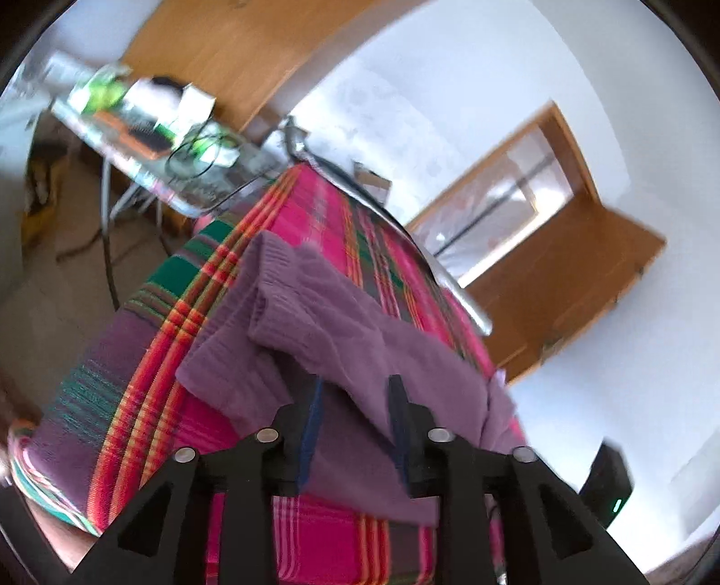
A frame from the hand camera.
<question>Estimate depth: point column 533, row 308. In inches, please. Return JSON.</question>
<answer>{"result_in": 59.2}</answer>
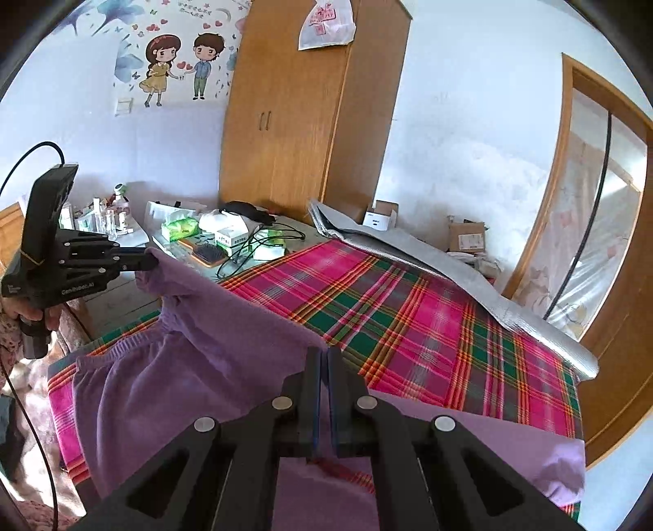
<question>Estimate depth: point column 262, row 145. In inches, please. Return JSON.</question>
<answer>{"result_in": 43.6}</answer>
